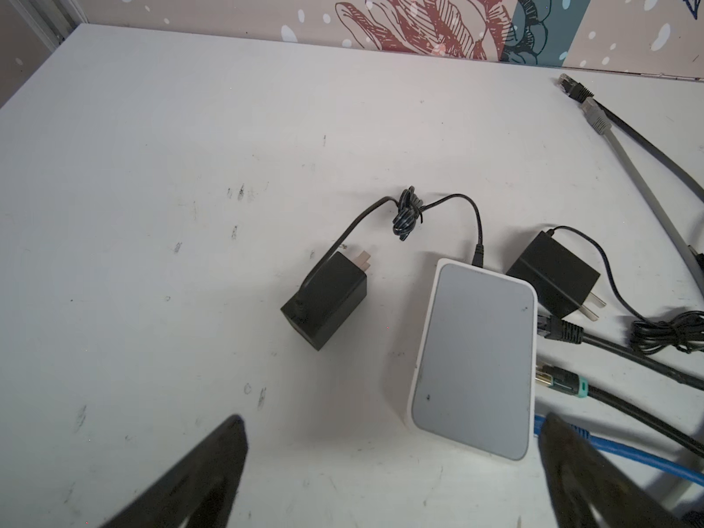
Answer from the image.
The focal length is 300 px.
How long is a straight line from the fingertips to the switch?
10.3 centimeters
